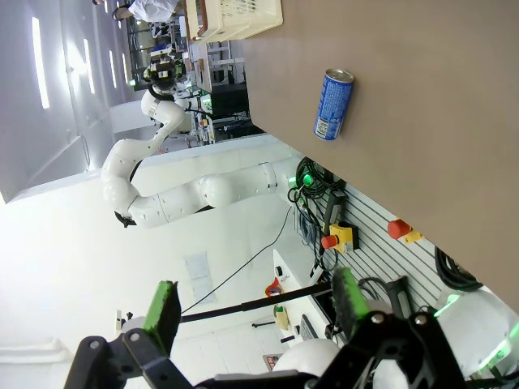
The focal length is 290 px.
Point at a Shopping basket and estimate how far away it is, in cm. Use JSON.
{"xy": [236, 16], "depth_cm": 60.8}
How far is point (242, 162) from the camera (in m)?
2.00
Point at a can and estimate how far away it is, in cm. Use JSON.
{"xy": [332, 104], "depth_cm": 49.2}
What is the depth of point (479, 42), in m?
0.22
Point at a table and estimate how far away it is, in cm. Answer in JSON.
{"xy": [438, 97], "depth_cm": 31.1}
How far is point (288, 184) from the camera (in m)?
1.02
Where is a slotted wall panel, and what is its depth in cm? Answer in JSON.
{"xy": [381, 244], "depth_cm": 72.5}
